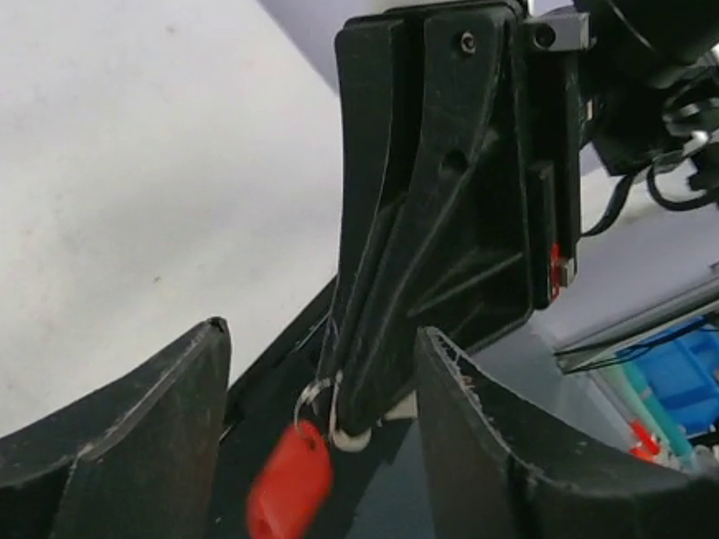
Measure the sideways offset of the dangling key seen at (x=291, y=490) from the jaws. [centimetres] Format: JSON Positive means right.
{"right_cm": -0.7}

